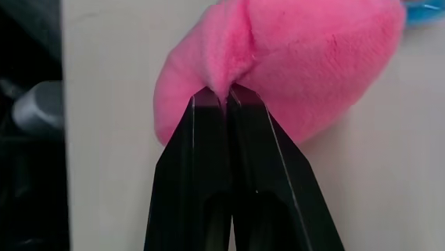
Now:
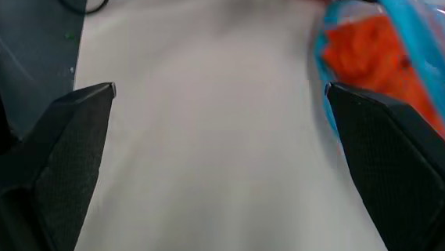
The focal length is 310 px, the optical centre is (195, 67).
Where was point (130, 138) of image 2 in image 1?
[108, 18]
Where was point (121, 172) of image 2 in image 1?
[105, 41]
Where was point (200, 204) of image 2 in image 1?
[159, 43]
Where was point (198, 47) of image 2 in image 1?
out of view
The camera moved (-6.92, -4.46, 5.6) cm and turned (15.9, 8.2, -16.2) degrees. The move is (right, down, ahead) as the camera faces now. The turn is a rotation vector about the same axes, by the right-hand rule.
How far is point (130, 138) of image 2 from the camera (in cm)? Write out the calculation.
Same point in image 1: (108, 18)
Lens distortion: small
Without the rotation = (108, 18) rotated by (-15.9, -8.2, 16.2) degrees = (66, 74)
Disparity in x = 66 − 130 = -64 px
Pixels from centre = 66 − 195 = -129 px
Depth = (focal length × move right − pixels from centre × move ahead) / disparity = (310 × (-6.92) − (-129) × 5.6) / (-64) = (-2145.2 − (-722.4)) / (-64) = -1422.8 / (-64) = 22.2 cm
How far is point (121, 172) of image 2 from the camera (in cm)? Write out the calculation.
Same point in image 1: (105, 41)
Lens distortion: small
Without the rotation = (105, 41) rotated by (-15.9, -8.2, 16.2) degrees = (54, 95)
Disparity in y = 95 − 172 = -77 px
Pixels from centre = 95 − 67 = 28 px
Depth = (focal length × move down − pixels from centre × move ahead) / disparity = (310 × (-4.46) − 28 × 5.6) / (-77) = (-1382.6 − 156.8) / (-77) = -1539.4 / (-77) = 20.0 cm
